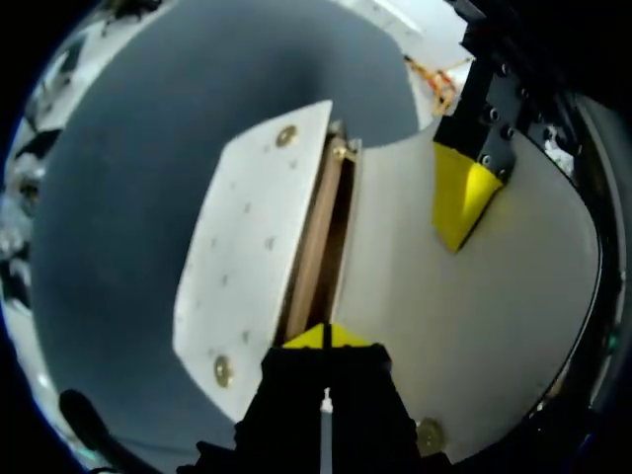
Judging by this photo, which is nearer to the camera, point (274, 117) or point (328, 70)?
point (274, 117)

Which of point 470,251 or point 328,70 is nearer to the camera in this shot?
point 470,251

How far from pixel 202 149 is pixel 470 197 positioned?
0.251 metres

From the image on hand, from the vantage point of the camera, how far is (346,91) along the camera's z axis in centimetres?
31.4

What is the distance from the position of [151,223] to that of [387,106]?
47.9cm

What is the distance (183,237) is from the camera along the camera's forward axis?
0.597 feet

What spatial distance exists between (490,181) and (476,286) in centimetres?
4.0

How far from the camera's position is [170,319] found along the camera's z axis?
0.167 meters

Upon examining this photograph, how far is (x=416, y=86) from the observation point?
1932 mm

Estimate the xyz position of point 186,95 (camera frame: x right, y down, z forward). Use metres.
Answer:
(-0.180, -0.194, 0.172)

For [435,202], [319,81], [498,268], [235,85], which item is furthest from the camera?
[319,81]

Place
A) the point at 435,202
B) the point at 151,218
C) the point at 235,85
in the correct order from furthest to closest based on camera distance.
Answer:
the point at 235,85 → the point at 151,218 → the point at 435,202

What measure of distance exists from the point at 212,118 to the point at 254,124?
2.21 inches

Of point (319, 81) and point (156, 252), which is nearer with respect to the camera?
point (156, 252)

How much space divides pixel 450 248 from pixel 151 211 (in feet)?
0.829

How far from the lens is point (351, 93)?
320 millimetres

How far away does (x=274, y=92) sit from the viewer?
9.41 inches

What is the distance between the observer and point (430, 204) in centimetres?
9.6

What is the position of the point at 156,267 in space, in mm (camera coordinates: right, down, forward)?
(-174, 22, 164)

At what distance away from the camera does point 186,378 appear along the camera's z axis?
166 millimetres

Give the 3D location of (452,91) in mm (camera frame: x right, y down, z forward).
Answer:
(1763, -2154, 1928)

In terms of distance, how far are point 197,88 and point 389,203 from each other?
283 millimetres

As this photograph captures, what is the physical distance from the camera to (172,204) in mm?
175
